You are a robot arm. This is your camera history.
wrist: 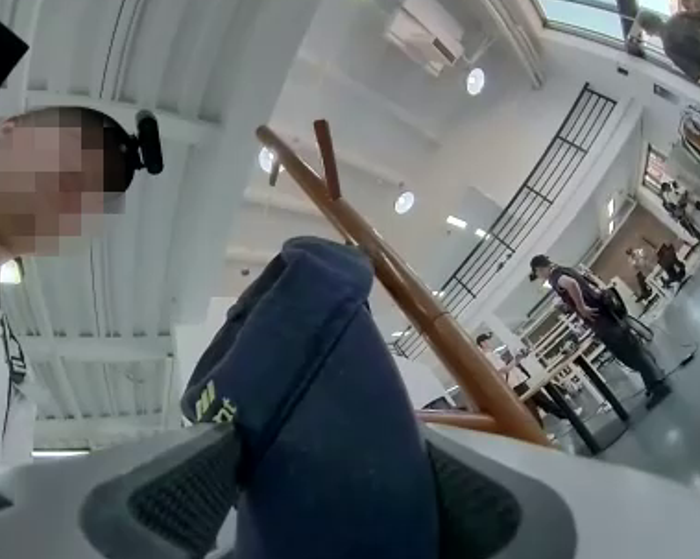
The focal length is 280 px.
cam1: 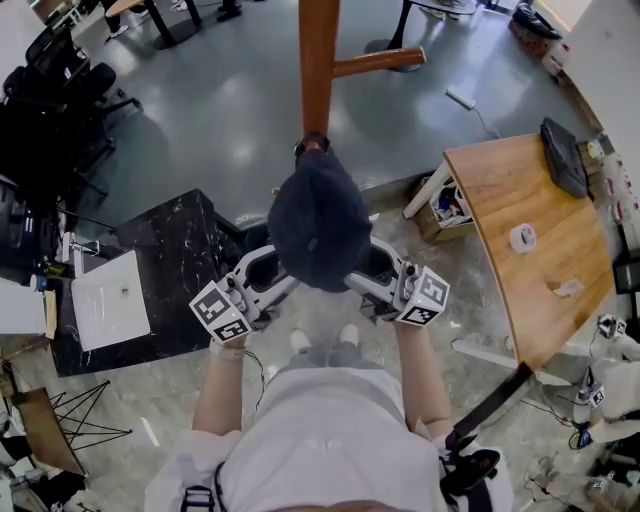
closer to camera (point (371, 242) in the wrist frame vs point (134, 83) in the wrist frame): point (371, 242) in the wrist frame
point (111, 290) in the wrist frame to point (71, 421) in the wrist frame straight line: 2.63 metres
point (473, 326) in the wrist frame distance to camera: 6.22 metres
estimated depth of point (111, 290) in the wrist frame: 1.76 metres
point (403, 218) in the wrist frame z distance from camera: 6.88 metres
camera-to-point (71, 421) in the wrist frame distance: 2.36 metres
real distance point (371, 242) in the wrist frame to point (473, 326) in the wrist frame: 6.65 metres
